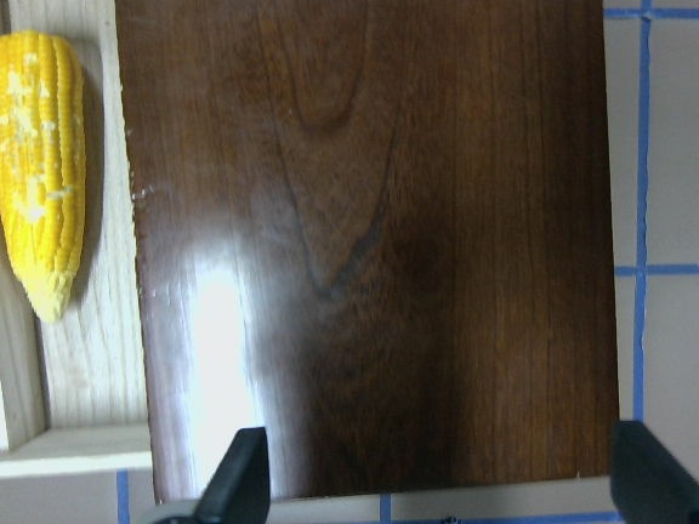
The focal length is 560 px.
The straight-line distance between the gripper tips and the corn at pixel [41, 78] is 0.320 metres.
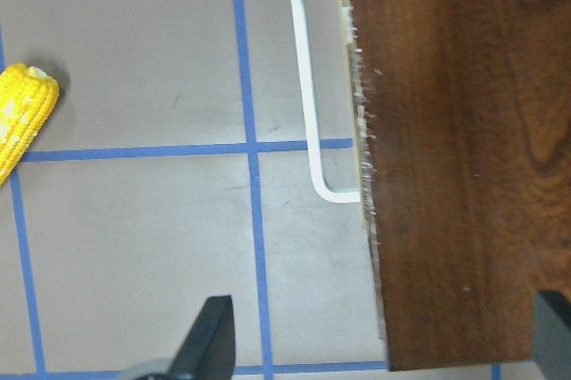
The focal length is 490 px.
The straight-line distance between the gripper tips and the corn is 0.423 metres.
